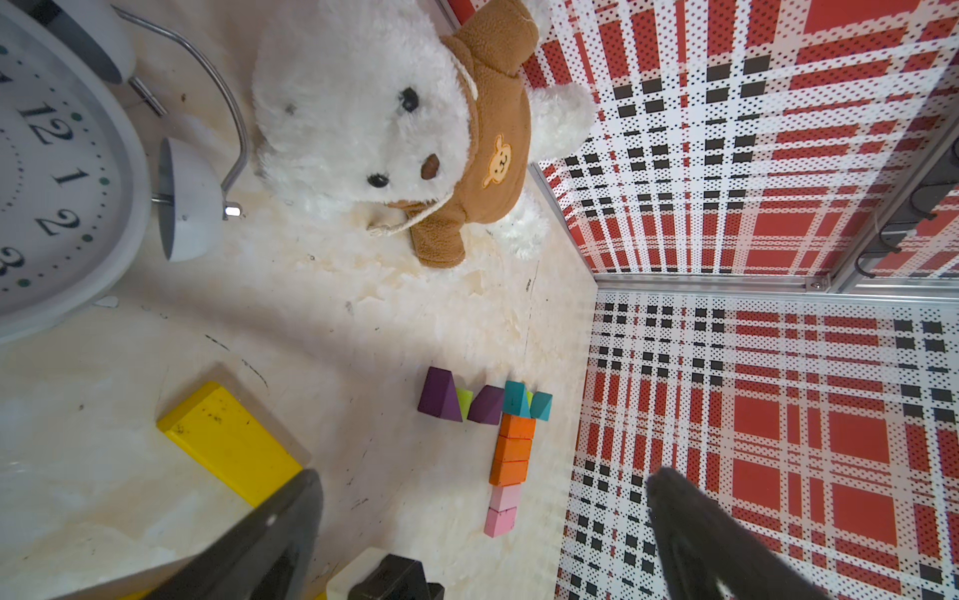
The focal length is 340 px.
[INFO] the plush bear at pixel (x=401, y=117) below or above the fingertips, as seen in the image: above
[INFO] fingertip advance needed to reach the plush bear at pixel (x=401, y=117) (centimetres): 14.1
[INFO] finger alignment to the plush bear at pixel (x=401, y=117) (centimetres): left 4.5 / up 8.7
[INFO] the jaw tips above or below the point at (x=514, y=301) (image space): below
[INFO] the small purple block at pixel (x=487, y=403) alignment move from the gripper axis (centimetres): right 0.4 / down 20.2
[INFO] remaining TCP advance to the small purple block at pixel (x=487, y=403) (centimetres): 24.6
